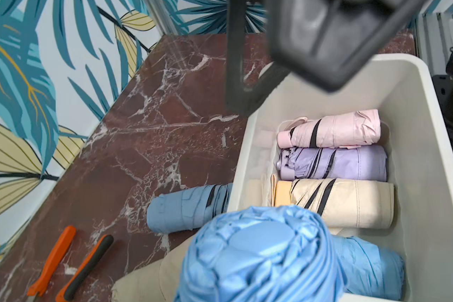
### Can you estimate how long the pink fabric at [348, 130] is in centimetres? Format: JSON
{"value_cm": 15.5}

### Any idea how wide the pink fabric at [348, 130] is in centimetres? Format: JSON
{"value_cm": 4.5}

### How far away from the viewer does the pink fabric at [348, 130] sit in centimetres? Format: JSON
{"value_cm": 35.1}

